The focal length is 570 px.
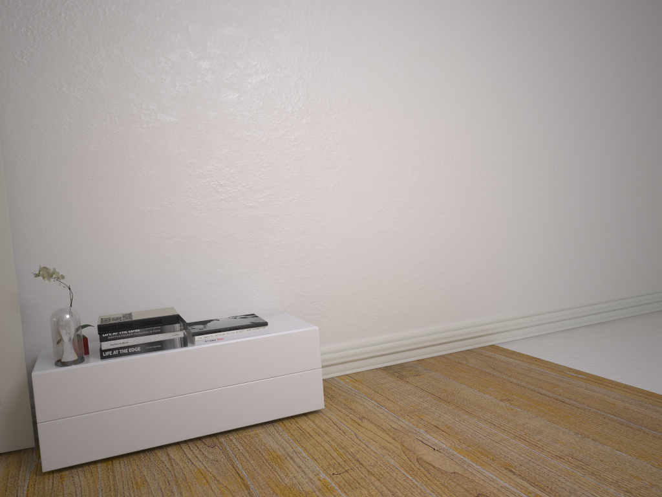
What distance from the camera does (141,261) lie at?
287 centimetres

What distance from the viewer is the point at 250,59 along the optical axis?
3059mm

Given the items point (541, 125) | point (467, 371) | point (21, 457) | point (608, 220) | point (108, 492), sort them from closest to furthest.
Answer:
1. point (108, 492)
2. point (21, 457)
3. point (467, 371)
4. point (541, 125)
5. point (608, 220)

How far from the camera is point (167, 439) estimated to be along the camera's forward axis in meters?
2.45

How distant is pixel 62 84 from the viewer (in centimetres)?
269

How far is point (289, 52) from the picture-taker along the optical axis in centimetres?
315

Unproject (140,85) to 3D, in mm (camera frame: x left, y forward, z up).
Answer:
(1056, 2834, 811)

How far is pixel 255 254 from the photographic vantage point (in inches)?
123

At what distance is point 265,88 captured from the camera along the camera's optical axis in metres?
3.10

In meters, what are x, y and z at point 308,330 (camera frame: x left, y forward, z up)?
(0.21, 2.70, -0.38)

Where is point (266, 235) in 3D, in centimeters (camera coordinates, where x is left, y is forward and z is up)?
(48, 314, 8)

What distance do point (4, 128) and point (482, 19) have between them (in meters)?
2.81

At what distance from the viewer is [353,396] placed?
2974 mm

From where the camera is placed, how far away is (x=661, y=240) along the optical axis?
448 centimetres

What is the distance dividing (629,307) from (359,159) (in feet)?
8.08

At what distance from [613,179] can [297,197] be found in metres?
2.47

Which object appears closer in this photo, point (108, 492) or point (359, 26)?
point (108, 492)

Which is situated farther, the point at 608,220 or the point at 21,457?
the point at 608,220

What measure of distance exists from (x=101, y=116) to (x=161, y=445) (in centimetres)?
157

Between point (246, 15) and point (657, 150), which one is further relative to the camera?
point (657, 150)

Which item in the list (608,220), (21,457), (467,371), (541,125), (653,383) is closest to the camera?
(21,457)

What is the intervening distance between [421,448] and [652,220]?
3.13 meters

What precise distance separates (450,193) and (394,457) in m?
1.87
